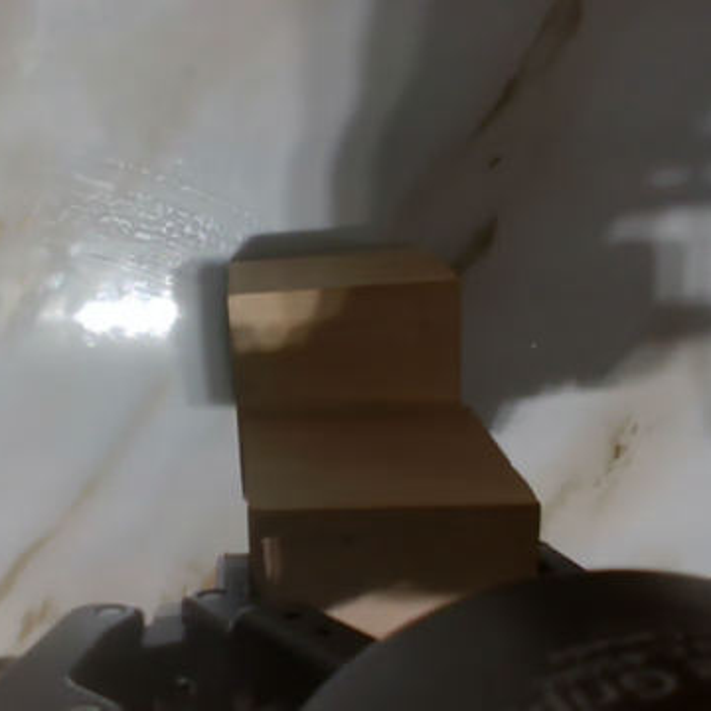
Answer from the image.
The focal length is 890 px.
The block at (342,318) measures 2.3 inches across.
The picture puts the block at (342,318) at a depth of 9.1 inches.
